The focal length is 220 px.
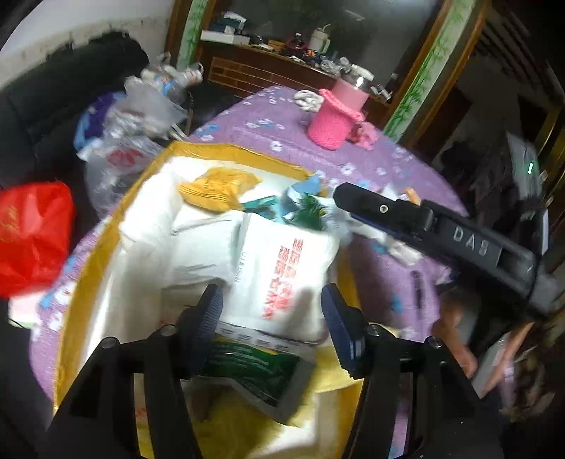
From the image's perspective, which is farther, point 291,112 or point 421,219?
point 291,112

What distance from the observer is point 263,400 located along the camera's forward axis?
3.40 inches

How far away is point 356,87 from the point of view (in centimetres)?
31.2

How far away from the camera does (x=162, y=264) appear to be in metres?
0.14

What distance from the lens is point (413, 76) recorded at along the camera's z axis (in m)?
0.90

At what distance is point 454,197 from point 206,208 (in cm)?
97.0

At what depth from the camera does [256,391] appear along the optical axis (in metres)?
0.09

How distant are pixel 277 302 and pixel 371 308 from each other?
0.14m

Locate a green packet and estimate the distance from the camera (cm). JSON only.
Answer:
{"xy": [254, 367], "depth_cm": 9.6}

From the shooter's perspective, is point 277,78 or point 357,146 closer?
point 357,146

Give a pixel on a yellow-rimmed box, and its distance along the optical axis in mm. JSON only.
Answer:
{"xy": [106, 226], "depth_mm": 117}

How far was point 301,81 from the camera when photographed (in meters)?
1.02

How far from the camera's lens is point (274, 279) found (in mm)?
140

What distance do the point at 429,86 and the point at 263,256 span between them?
68.01 inches

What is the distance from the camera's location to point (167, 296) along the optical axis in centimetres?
13.3

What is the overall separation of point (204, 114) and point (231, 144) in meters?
0.89

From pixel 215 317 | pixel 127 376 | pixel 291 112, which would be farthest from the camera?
pixel 291 112

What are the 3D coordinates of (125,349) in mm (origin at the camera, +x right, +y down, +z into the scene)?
(-57, 46, 61)

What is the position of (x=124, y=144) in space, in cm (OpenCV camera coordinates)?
(-52.4, -30.9, 59.5)
